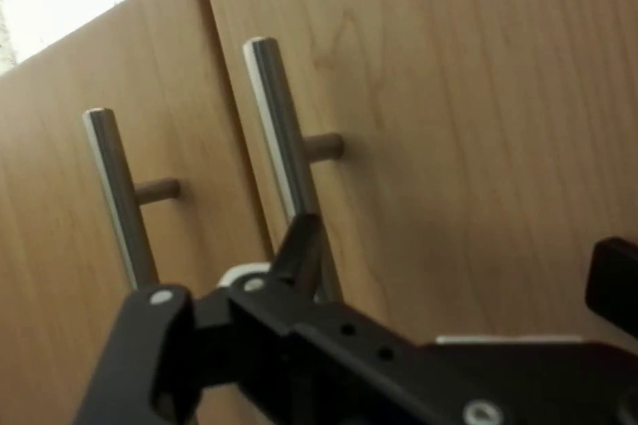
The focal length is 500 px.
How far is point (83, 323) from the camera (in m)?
0.286
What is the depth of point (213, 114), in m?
0.210
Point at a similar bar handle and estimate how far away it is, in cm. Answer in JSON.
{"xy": [119, 199], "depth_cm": 20.3}
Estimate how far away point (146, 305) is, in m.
0.104
